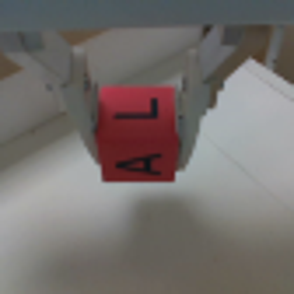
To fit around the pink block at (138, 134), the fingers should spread 37 mm.
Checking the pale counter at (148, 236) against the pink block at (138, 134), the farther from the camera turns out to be the pale counter.
